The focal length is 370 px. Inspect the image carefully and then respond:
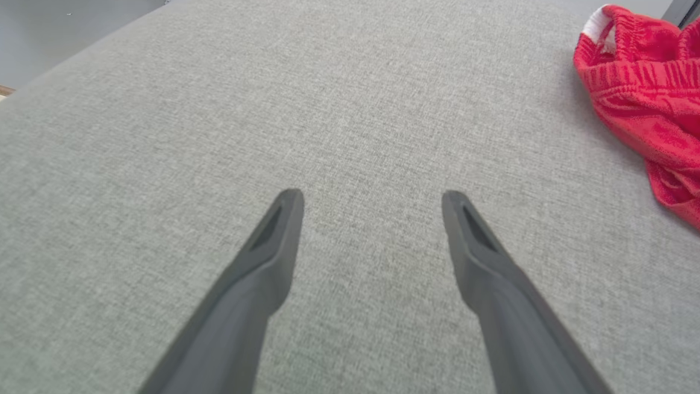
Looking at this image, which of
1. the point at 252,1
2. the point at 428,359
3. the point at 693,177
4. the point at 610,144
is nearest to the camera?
the point at 428,359

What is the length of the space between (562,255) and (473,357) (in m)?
0.057

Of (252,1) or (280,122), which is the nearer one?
(280,122)

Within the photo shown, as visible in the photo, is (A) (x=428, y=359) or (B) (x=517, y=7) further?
(B) (x=517, y=7)

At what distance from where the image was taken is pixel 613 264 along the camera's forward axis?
139 mm

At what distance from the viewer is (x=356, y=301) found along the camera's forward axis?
0.136 metres

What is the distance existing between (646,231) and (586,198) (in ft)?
0.091

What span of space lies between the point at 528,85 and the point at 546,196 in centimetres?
8.8

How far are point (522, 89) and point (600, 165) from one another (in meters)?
0.066

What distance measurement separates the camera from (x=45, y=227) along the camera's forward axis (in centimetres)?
16.1

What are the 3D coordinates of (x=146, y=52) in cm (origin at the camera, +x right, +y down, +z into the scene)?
(-13.2, -9.4, 24.2)

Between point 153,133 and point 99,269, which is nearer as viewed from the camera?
point 99,269

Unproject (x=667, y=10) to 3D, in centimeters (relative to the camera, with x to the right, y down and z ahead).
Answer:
(50.4, -29.7, 50.5)

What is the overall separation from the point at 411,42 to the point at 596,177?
0.477 ft

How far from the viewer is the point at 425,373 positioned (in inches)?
4.79

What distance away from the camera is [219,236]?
0.154 metres

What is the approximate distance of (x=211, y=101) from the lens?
20.4 centimetres

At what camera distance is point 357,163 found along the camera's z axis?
173 millimetres

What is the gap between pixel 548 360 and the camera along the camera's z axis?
5.9cm

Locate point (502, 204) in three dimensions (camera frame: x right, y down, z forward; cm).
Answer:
(6.8, 0.3, 15.7)

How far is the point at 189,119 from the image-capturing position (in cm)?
19.6

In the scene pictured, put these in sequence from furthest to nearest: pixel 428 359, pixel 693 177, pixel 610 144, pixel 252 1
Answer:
pixel 252 1 → pixel 610 144 → pixel 693 177 → pixel 428 359

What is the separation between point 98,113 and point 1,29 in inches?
54.60
